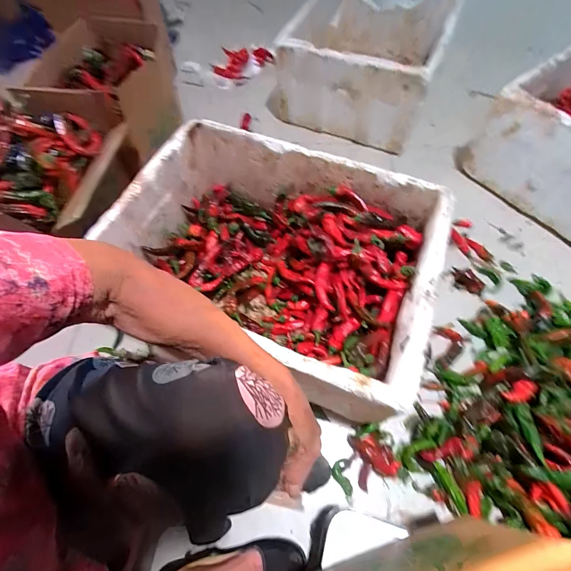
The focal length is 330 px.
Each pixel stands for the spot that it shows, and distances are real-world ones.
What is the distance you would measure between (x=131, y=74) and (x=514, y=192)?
105.5 cm

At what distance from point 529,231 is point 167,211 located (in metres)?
0.94

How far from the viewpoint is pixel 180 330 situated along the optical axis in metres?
0.32

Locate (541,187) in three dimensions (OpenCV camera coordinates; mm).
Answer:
(685, -262, 874)

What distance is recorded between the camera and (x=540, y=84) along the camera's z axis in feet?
3.42

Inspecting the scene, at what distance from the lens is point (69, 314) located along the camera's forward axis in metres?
0.27

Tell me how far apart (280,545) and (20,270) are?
576mm

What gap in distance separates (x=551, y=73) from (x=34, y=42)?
1.74 metres

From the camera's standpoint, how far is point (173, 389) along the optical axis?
21.8 centimetres

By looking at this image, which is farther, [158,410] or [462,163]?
[462,163]

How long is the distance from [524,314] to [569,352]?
0.11 metres

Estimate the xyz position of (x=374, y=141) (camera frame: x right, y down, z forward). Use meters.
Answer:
(0.297, -0.481, 1.088)

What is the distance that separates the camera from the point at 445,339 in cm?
74.2

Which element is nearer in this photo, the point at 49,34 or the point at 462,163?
the point at 462,163

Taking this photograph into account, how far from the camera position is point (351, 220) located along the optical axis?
658 millimetres

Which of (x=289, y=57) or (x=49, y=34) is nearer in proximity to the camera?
(x=289, y=57)

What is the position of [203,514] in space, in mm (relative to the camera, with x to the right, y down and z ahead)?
(-49, 137, 196)

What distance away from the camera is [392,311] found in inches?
24.57

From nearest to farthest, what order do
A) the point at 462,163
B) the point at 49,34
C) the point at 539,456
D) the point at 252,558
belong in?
the point at 252,558 → the point at 539,456 → the point at 462,163 → the point at 49,34

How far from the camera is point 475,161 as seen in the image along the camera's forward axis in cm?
94.9

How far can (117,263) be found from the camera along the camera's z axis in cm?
31.0

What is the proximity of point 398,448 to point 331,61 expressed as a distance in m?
1.00

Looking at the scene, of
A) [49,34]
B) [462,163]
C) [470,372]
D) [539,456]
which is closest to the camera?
[539,456]
